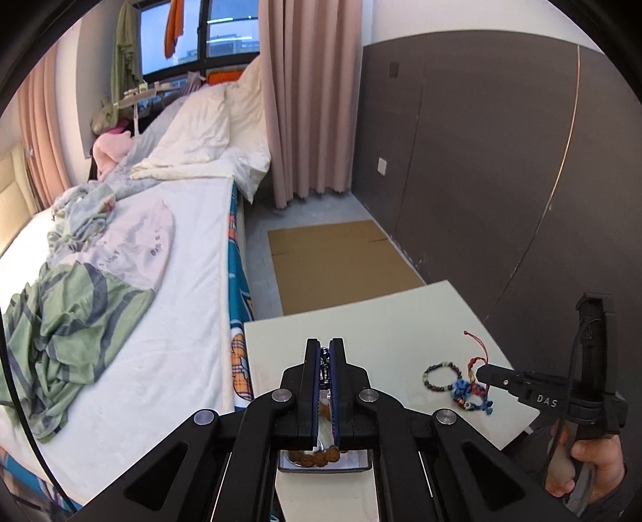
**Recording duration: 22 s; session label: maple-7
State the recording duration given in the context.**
22 s

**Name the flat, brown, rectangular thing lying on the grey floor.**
A sheet of cardboard

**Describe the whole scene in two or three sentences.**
A black gripper reaches over a pale table with beaded bracelets on it, while a hand holds a black device at the right. An unmade bed with white bedding and a rumpled green and pink cover fills the left side. Behind them are pink curtains, a window with clothes hanging by it, and a dark wall.

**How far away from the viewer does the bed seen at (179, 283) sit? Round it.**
Around 49 centimetres.

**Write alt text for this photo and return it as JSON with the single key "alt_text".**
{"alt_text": "Wide-angle view of a bedroom with an unmade bed, pink curtains, a dark wall and a pale table holding bracelets, with a black gripper in the foreground."}

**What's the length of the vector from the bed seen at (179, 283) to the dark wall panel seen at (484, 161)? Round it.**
approx 100 centimetres

